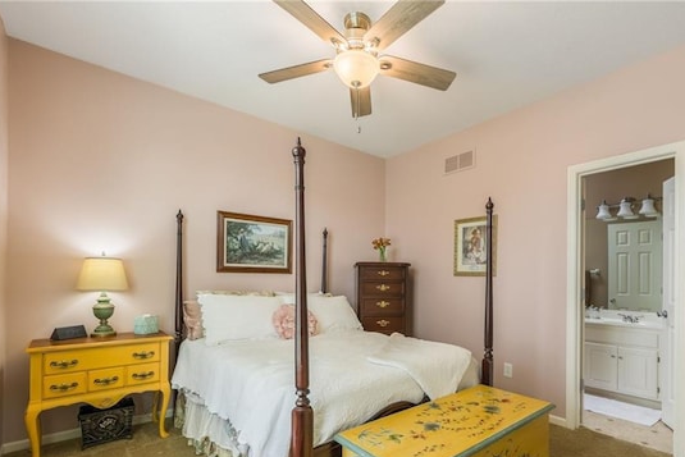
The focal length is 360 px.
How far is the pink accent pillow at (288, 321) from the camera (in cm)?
295.7
